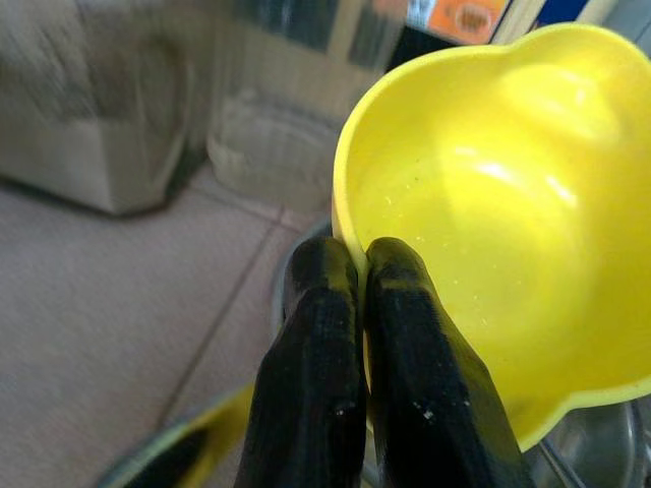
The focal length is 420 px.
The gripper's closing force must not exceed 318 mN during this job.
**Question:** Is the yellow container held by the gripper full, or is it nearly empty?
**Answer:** Nearly empty

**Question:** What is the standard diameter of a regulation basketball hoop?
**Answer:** A regulation basketball hoop has an inside diameter of 18 inches, or about 46 centimetres.

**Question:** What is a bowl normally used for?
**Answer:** A bowl is normally used for holding, mixing or serving food.

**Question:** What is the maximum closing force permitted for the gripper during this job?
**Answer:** The maximum permitted closing force is 318 mN.

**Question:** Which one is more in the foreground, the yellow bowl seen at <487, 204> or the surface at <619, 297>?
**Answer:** surface at <619, 297>

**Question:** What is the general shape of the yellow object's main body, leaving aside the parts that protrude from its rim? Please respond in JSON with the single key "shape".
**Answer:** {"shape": "round"}

